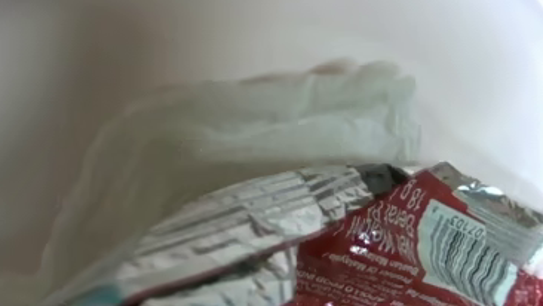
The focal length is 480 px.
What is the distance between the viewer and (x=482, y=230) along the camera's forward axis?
3.78 inches

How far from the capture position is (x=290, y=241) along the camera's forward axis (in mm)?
83

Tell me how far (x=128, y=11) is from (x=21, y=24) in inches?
0.73

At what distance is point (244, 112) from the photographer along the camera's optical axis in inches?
3.77

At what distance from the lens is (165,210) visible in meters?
0.088

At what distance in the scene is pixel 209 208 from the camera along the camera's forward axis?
0.275 feet

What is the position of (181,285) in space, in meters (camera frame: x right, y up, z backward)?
(-0.014, -0.020, -0.072)

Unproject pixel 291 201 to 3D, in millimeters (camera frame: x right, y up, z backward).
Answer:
(4, -9, -86)

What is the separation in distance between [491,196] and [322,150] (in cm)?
3.6

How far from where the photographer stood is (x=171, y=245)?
3.04 inches

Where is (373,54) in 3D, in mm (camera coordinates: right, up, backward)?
(21, 20, -101)

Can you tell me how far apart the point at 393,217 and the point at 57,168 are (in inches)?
2.53

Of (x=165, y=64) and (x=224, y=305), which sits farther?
(x=165, y=64)

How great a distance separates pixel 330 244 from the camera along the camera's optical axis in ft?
0.286

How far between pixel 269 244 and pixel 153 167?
2.7 cm

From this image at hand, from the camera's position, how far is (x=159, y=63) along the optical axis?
3.67 inches

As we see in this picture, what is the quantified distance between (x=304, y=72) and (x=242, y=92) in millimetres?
13

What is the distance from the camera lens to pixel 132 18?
0.090 metres

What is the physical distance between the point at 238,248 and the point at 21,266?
43mm

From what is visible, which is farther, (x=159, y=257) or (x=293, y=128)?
(x=293, y=128)

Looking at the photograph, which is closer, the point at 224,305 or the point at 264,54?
the point at 224,305
